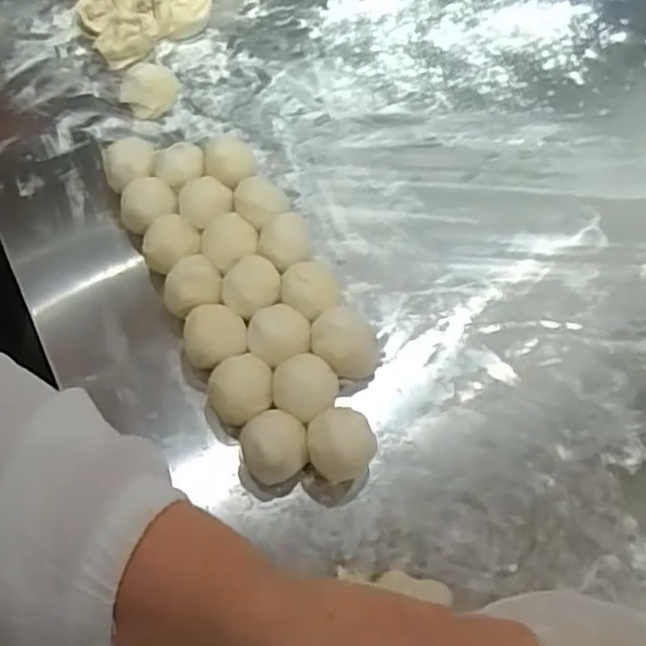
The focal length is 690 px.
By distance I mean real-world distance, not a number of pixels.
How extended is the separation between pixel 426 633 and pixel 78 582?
12.8 centimetres

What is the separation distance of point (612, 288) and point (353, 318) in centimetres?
21.9

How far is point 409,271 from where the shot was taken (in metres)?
0.55

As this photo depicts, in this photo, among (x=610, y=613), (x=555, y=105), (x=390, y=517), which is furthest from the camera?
(x=555, y=105)

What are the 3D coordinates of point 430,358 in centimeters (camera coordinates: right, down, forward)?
(7.6, 2.3, 51.1)

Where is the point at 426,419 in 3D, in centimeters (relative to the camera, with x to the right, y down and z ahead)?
(6.9, 6.4, 49.2)

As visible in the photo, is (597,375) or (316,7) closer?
(597,375)

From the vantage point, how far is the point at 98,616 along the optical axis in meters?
0.49

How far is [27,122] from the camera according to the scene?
58.7cm

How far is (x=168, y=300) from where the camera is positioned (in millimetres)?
488

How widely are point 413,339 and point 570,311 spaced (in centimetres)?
12.3

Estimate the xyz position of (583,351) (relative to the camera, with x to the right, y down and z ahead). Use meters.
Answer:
(0.187, 0.019, 0.530)

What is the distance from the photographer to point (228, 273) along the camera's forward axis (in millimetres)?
486

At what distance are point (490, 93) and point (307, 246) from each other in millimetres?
271

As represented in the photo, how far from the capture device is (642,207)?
597 mm

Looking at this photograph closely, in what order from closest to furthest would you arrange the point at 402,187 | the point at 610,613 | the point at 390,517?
1. the point at 610,613
2. the point at 390,517
3. the point at 402,187

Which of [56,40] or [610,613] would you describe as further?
[56,40]

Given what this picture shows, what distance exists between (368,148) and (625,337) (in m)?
0.25

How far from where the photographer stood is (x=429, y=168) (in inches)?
23.39

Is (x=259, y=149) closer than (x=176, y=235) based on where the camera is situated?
No

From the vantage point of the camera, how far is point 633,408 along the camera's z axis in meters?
0.51

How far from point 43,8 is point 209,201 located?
1.167 feet

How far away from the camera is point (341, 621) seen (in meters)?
0.25
